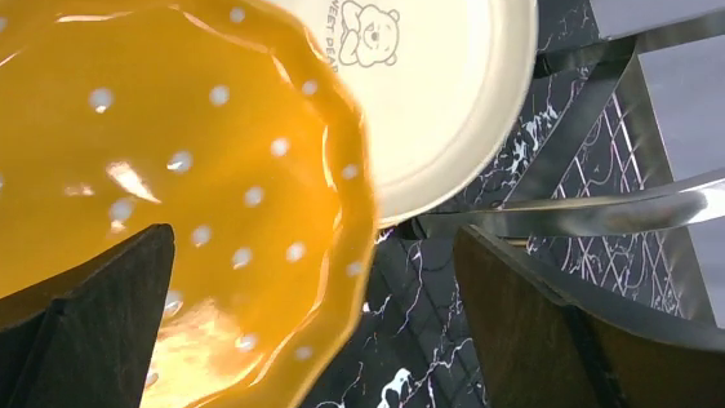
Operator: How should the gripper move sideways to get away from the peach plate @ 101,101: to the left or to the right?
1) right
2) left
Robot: 1
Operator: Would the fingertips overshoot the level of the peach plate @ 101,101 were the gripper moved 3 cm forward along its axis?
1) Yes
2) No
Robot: 2
